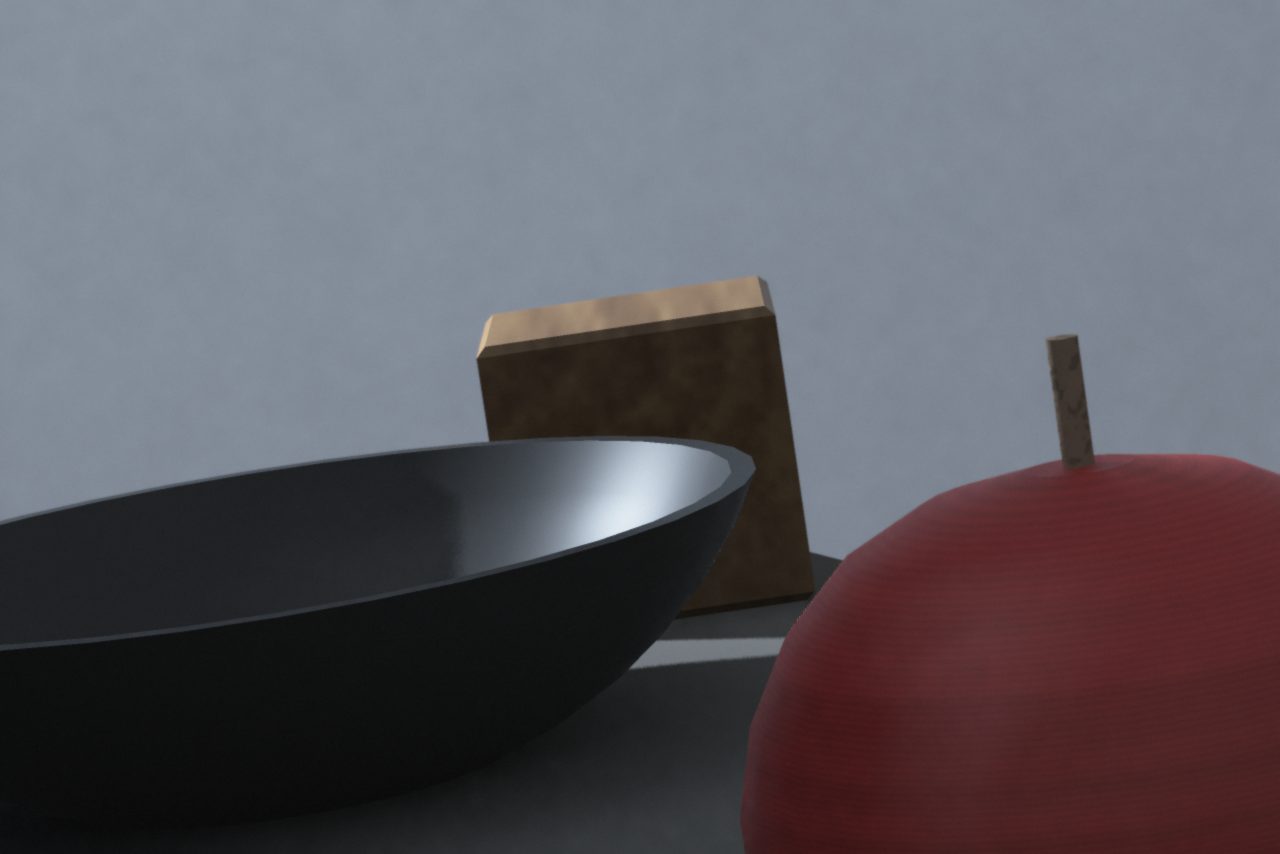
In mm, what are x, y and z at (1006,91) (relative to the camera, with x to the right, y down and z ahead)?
(274, -251, 3556)

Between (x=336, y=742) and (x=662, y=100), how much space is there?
119.90 inches

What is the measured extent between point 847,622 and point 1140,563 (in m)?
0.024

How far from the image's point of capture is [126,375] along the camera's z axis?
11.822 feet

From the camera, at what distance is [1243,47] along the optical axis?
3.546 metres

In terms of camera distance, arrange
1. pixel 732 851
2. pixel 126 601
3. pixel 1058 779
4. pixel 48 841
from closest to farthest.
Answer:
pixel 1058 779, pixel 732 851, pixel 48 841, pixel 126 601

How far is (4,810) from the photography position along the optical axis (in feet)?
1.903

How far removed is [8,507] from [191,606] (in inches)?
119.24

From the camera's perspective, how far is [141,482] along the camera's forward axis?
142.31 inches

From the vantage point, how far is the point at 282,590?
623 millimetres

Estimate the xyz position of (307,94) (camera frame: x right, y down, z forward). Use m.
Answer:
(-0.250, -0.250, 3.569)

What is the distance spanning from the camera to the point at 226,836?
546 millimetres

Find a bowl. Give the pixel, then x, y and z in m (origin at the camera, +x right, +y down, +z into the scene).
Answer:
(347, 663), at (-0.032, 0.026, 0.521)

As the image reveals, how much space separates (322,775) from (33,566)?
0.094 metres

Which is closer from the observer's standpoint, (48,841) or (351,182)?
(48,841)

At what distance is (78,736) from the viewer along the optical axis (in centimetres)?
52.8

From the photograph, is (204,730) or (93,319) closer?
(204,730)

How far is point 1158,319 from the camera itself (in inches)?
140.82
